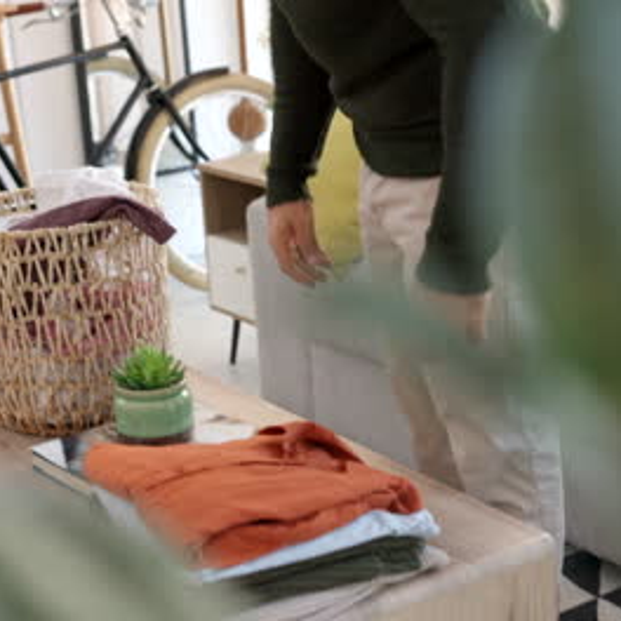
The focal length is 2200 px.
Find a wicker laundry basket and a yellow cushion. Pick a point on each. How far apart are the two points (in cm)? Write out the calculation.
Wicker laundry basket: at (52, 311), depth ≈ 358.8 cm
Yellow cushion: at (337, 194), depth ≈ 439.5 cm
Offset in the image plane ≈ 55.2 cm
Depth offset = 439.5 - 358.8 = 80.7 cm
Distance = √(offset in the image plane² + depth offset²) = √(55.2² + 80.7²) = 97.8 cm
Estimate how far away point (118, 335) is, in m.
3.638
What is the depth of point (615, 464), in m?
1.390
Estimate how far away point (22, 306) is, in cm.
358.2
